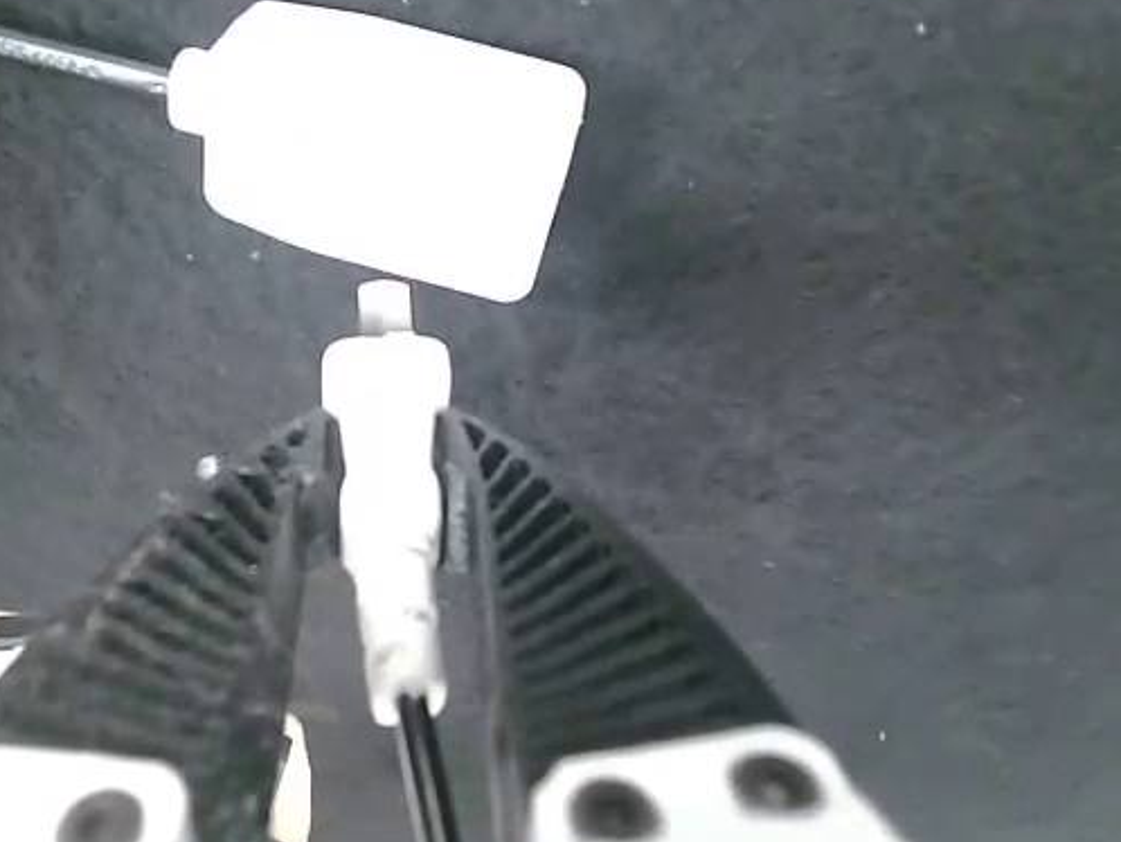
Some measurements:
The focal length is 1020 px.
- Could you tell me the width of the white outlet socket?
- 3.4 cm
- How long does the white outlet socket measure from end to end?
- 5.6 cm
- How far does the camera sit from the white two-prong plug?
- 13.2 cm
